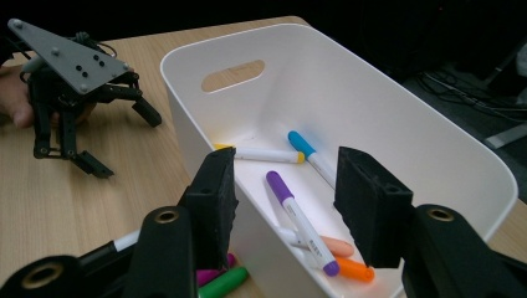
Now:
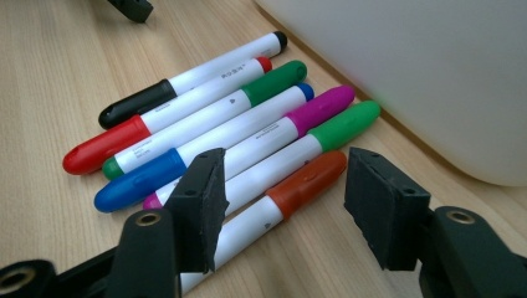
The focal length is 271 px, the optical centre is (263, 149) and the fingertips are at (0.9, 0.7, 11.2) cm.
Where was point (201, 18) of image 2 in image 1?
[149, 178]
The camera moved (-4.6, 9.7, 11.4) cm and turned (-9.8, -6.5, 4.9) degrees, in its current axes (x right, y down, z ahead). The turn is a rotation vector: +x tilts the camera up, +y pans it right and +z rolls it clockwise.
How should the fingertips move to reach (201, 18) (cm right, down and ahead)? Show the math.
Same point in image 1: (149, 178)
Lens distortion: small
Corrected for the turn = (149, 178) rotated by (9.8, 6.5, -4.9) degrees = (185, 139)
Parallax in y = 139 - 18 = 121 px
Pixels from centre = 139 - 149 = -10 px
Depth = (focal length × move down - pixels from centre × move ahead) / parallax = (271 × 9.7 - (-10) × 11.4) / 121 = (2628.7 - (-114)) / 121 = 2742.7 / 121 = 22.7 cm
Right of the camera = (x - centre x) × depth / focal length = (201 - 263) × 22.7 / 271 = -5.2 cm
Down from the camera = (y - centre y) × depth / focal length = (18 - 149) × 22.7 / 271 = -11.0 cm
Offset = (right, down, depth) - fingertips = (-5.2, -11.0, 22.7) - (0.9, 0.7, 11.2) = (-6.1, -11.7, 11.5) cm
If I closed now, would that point be between the fingertips? no
